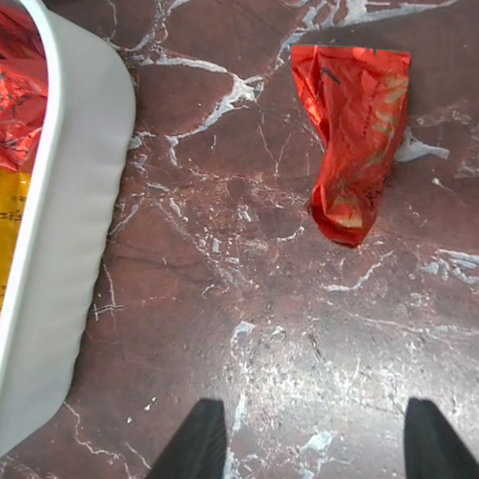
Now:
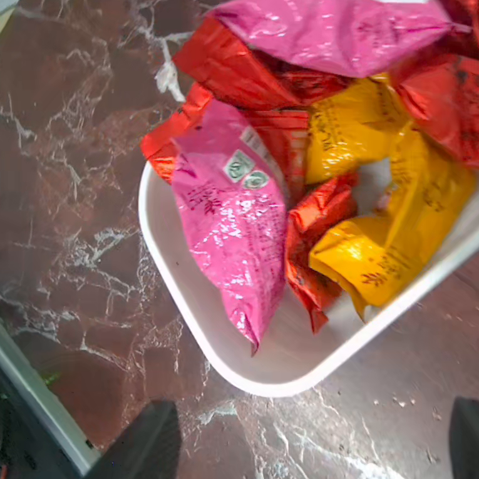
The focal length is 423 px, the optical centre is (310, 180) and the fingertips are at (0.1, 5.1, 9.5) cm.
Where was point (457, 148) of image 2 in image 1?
[2, 159]
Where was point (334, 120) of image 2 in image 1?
out of view
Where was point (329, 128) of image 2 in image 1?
out of view
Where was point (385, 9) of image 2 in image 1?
out of view
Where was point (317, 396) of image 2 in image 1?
[86, 449]
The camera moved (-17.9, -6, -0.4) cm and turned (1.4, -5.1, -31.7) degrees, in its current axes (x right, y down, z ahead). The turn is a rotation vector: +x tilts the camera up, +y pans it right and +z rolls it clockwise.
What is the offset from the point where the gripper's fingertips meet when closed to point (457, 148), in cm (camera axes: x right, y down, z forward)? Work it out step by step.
In image 1: (2, 159)
Lens distortion: small
With the camera's turn undone = (2, 159) rotated by (-1.4, 5.1, 31.7) degrees = (106, 30)
Shift in x = 106 − 457 = -351 px
Pixels from centre = 106 − 310 = -204 px
Depth = (focal length × move right − pixels from centre × move ahead) / shift = (423 × (-17.9) − (-204) × (-0.4)) / (-351) = (-7571.7 − 81.6) / (-351) = -7653.3 / (-351) = 21.8 cm
Right of the camera ≈ 7.6 cm
Down from the camera ≈ -1.5 cm
Offset = (right, down, depth) − fingertips = (7.6, -1.5, 21.8) − (0.1, 5.1, 9.5) = (7.5, -6.6, 12.3) cm
Between the fingers? no
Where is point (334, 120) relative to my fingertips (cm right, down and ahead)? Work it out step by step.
In image 1: out of view, so can't triangulate
Estimated depth ≈ 25.6 cm
Right of the camera ≈ 1.4 cm
Down from the camera ≈ -3.4 cm
Offset = (right, down, depth) − fingertips = (1.4, -3.4, 25.6) − (0.1, 5.1, 9.5) = (1.3, -8.5, 16.1) cm
Between the fingers? no
